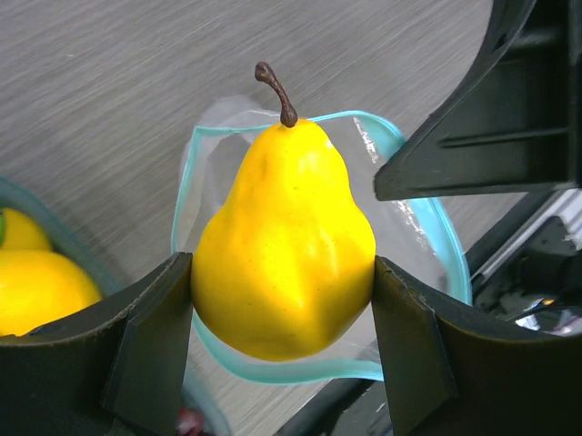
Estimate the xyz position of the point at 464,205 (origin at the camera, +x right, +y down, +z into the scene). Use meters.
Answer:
(0.231, -0.019, 0.476)

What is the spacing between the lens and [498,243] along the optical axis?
19.61 inches

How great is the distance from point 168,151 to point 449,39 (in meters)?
0.392

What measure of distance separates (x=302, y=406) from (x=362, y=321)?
0.119m

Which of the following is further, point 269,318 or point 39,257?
point 39,257

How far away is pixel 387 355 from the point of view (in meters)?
0.121

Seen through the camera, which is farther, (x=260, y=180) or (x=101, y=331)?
(x=260, y=180)

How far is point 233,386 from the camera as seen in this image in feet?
1.246

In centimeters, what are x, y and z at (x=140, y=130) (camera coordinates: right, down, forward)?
(-15.1, -8.9, 35.4)

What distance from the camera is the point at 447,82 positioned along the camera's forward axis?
46.9 cm

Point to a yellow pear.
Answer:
[286, 228]

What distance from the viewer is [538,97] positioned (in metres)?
0.149

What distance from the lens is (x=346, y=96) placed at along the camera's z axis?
16.67 inches

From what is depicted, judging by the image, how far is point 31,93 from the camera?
1.068 feet

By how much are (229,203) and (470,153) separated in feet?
0.363

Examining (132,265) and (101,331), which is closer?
(101,331)

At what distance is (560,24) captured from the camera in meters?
0.137

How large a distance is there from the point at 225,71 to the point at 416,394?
1.205ft

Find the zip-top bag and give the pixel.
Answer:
(400,213)
